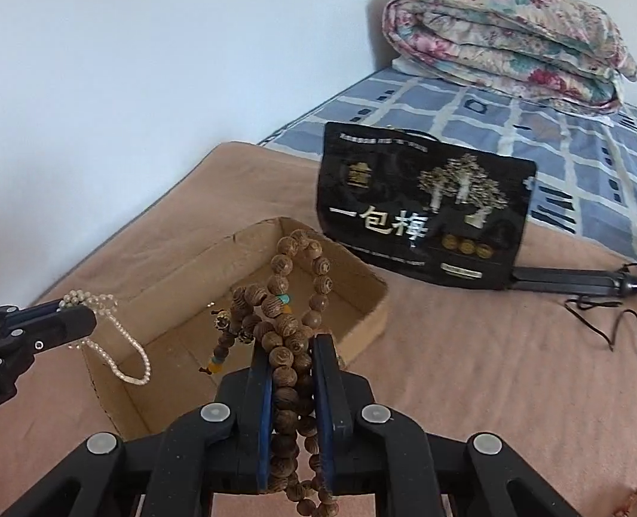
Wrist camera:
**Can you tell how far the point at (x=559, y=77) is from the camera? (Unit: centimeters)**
73.8 cm

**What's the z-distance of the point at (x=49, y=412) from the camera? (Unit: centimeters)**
29.3 cm

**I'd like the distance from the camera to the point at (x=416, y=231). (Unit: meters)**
0.387 m

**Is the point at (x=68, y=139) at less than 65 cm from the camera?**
yep

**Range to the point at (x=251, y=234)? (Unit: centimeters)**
39.6 cm

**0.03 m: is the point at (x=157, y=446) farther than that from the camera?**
yep

